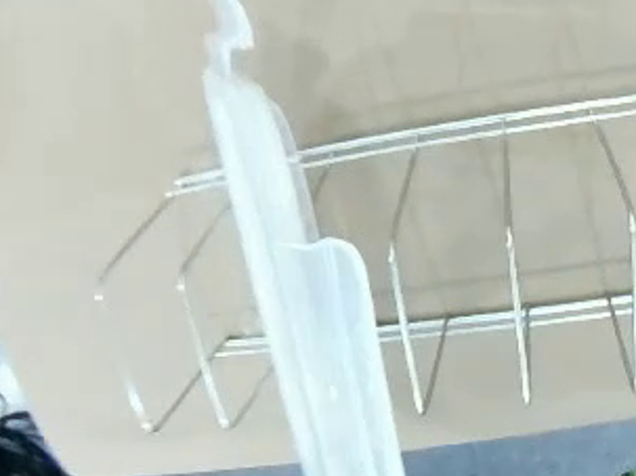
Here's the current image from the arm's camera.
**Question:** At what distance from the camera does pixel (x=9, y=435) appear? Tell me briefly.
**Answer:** It's roughly 1711 millimetres from the lens.

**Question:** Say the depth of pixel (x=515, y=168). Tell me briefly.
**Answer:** 316 millimetres.

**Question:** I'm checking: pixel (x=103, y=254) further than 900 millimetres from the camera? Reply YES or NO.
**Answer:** NO

